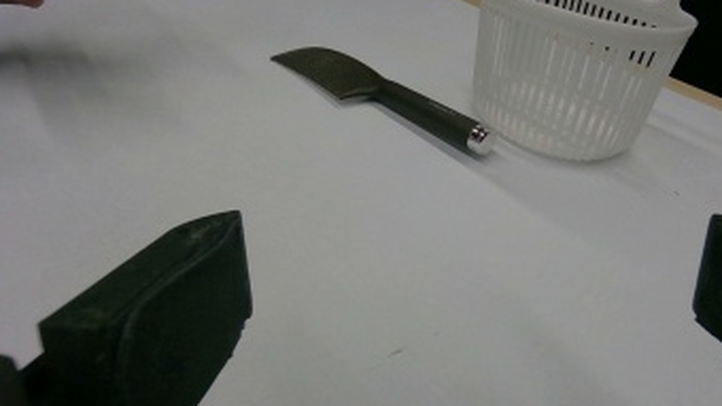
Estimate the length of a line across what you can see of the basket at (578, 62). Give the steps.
Actual size ≈ 12.7 cm
Edges: (476, 53), (680, 53)
Size in pixels = 680 - 476 = 204 px
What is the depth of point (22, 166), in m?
0.25
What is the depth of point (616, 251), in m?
0.24
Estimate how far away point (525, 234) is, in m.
0.25
